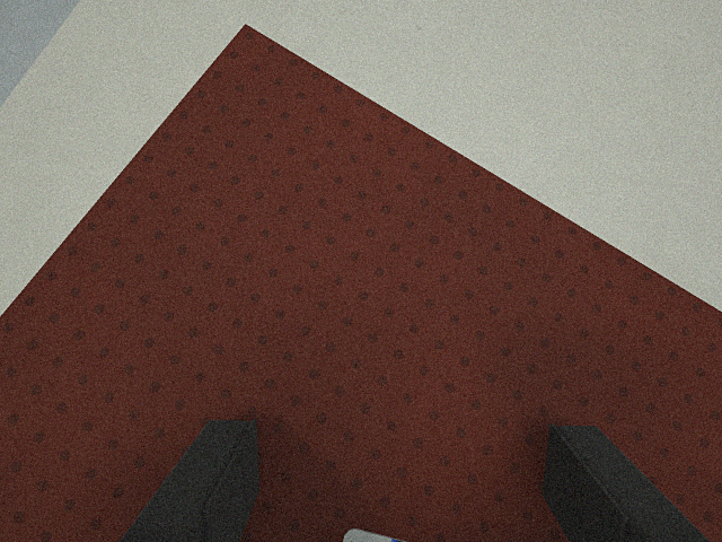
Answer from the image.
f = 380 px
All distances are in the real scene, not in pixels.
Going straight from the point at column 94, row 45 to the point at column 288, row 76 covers 0.071m.
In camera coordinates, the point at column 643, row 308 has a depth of 0.127m.
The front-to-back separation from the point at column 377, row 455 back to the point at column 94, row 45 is 0.025m.
